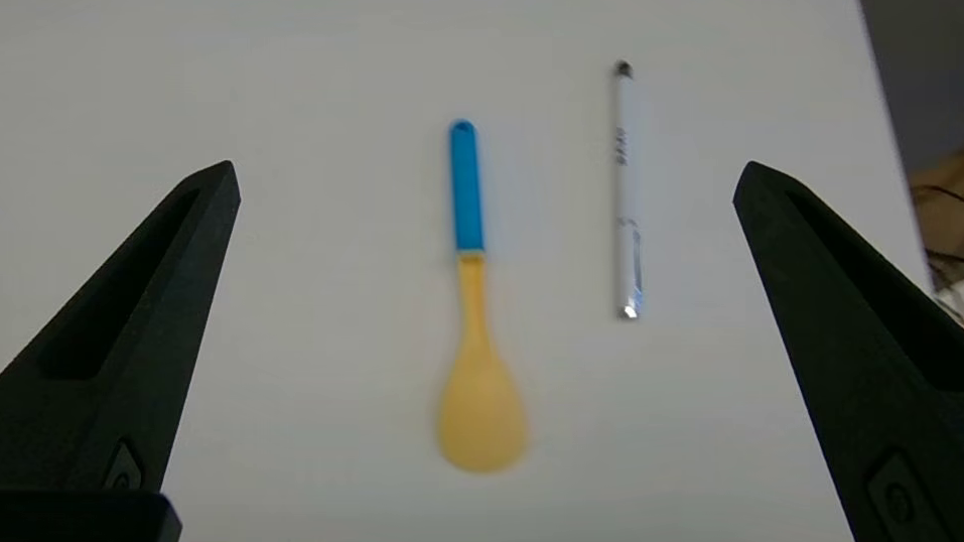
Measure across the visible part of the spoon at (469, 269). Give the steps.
Actual span ≈ 19.9 cm
Edges: (457, 122), (486, 472)
Span in the image = sqrt((486 - 457)^2 + (472 - 122)^2) = 351 px
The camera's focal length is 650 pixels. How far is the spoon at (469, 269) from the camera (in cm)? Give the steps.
Distance = focal length * actual span / span in the image = 650 * 19.9 / 351 = 36.9 cm
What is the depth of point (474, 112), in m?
0.412
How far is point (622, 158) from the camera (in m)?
0.390
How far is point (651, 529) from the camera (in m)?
0.328
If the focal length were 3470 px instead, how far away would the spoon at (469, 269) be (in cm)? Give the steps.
Distance = focal length * actual span / span in the image = 3470 * 19.9 / 351 = 196.7 cm
